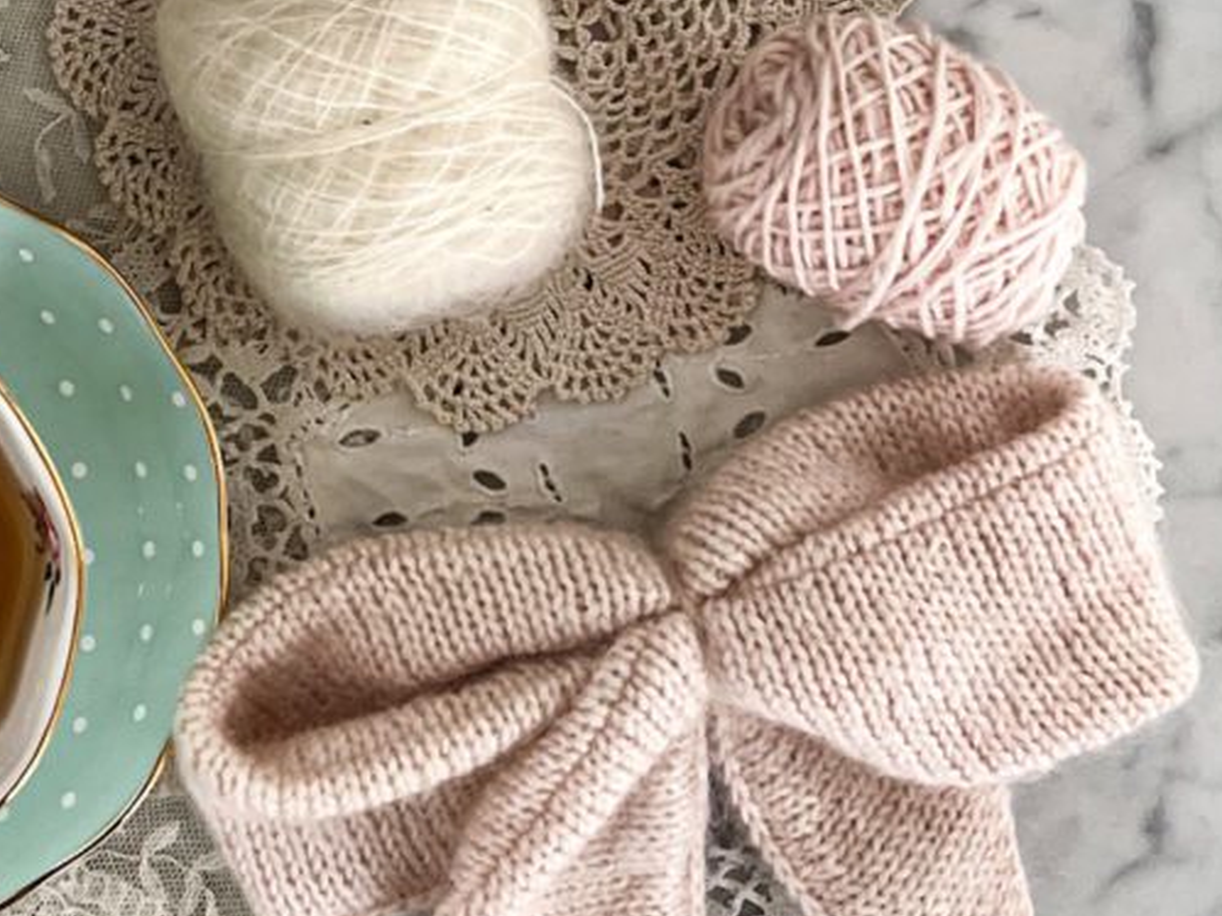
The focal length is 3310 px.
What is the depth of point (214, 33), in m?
0.595
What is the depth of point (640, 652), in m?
0.601
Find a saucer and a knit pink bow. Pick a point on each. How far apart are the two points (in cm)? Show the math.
Saucer: at (42, 371), depth ~ 62.1 cm
Knit pink bow: at (684, 667), depth ~ 60.1 cm
Gap in the image plane ~ 12.9 cm
Depth gap = 62.1 - 60.1 = 2.0 cm
Total distance = sqrt(gap in the image plane**2 + depth gap**2) = sqrt(12.9**2 + 2.0**2) = 13.1 cm
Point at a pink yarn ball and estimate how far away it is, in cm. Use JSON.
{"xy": [892, 182], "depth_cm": 58.9}
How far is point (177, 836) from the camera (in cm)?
63.4
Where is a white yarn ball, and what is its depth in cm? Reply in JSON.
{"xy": [375, 113], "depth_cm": 58.7}
